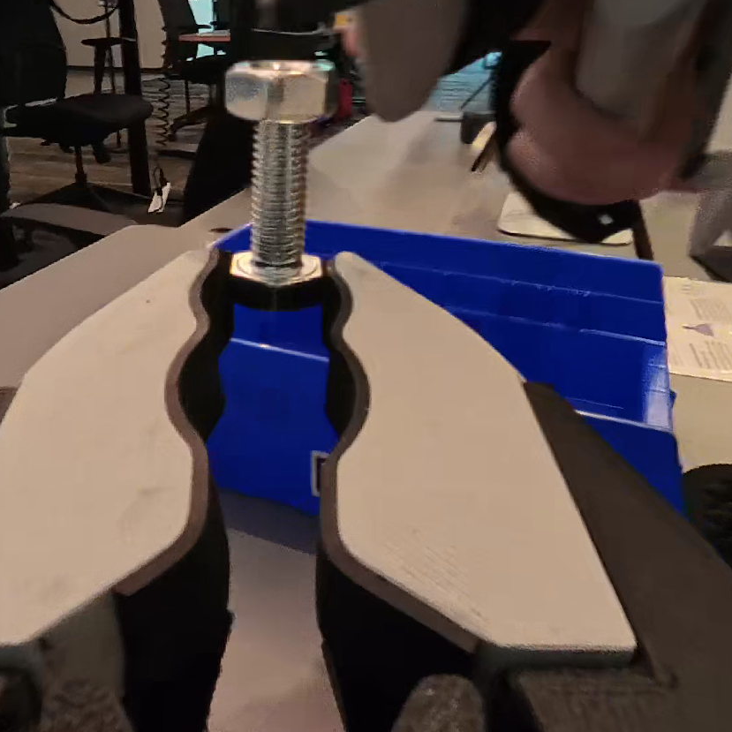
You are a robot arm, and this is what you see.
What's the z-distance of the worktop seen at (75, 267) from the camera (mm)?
702 millimetres
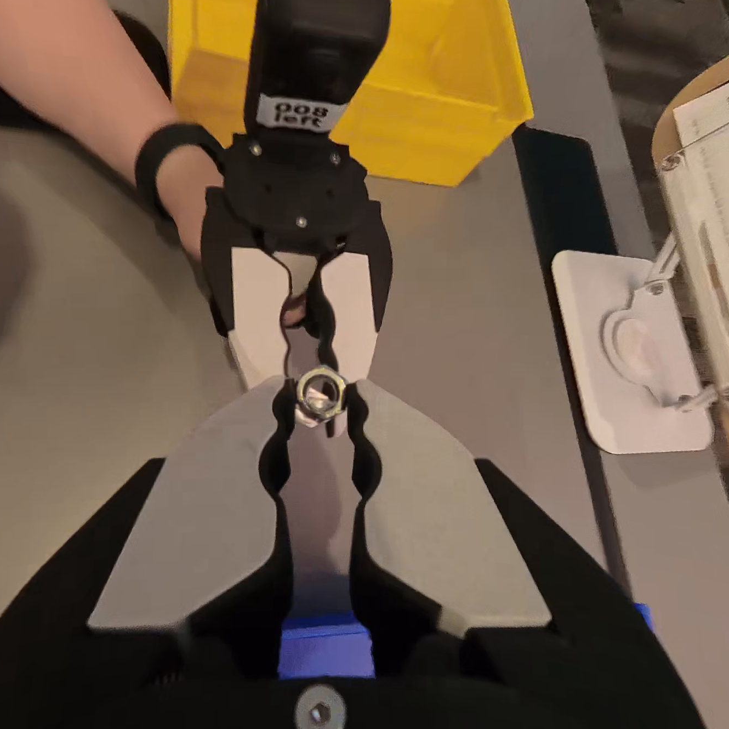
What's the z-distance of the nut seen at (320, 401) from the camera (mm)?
142 millimetres
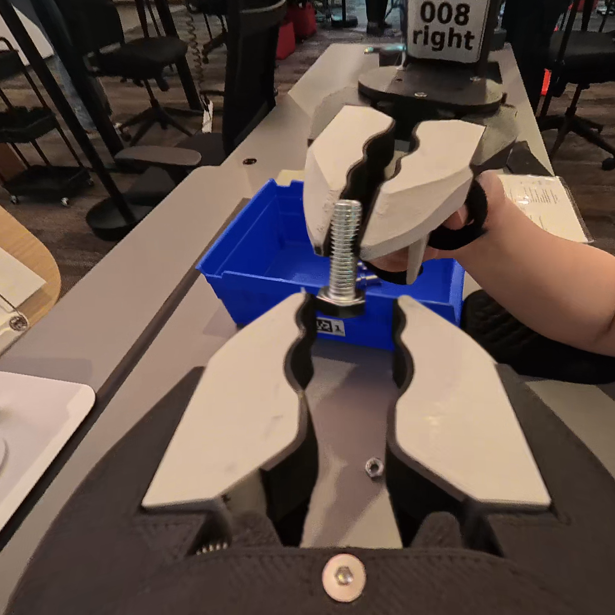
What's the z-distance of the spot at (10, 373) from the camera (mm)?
488 millimetres
